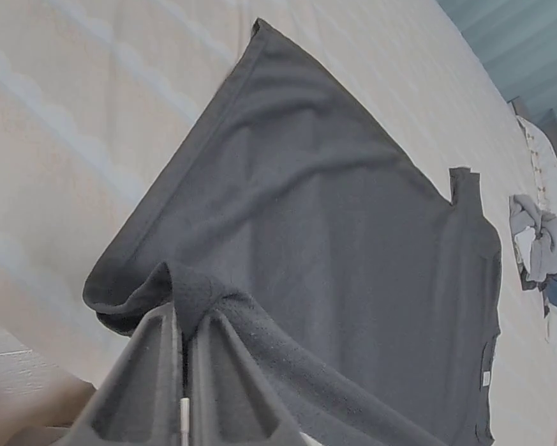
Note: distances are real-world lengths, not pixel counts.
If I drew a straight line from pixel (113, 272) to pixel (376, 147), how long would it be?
31.8 centimetres.
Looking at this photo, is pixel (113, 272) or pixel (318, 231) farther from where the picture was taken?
Pixel (318, 231).
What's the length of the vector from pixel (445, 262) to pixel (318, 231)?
25.5 centimetres.
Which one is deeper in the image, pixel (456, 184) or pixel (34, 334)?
Pixel (456, 184).
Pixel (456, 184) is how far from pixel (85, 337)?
55.3 centimetres.
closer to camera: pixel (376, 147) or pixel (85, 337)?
Pixel (85, 337).
